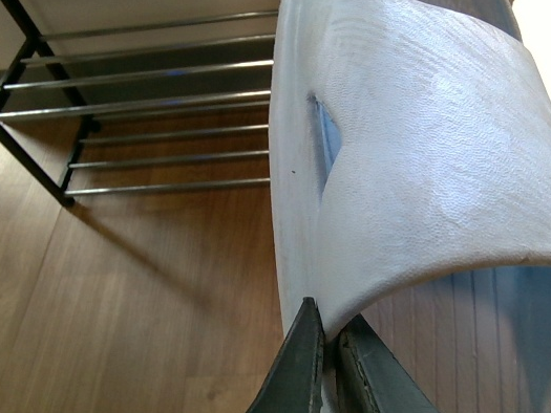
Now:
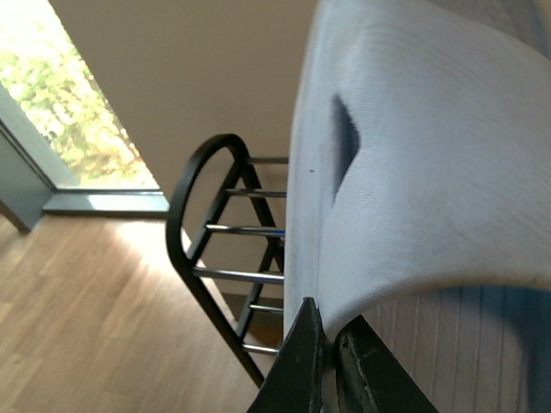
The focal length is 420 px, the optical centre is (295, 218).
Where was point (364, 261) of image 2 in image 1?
moved
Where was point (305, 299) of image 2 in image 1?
on the gripper
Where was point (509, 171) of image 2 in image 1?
moved
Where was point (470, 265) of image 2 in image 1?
moved
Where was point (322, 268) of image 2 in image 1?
moved
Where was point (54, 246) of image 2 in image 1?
out of view
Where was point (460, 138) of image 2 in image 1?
moved
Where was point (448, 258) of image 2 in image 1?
moved
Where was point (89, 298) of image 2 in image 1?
out of view
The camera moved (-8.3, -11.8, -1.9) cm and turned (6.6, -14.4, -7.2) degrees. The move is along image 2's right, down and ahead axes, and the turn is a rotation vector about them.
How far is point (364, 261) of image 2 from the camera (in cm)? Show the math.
Match in image 1: it moved, so can't triangulate
Depth by eye ≈ 8.0 cm
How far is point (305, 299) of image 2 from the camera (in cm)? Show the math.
Match in image 1: it moves with the camera, so can't triangulate
Depth by eye ≈ 8.7 cm
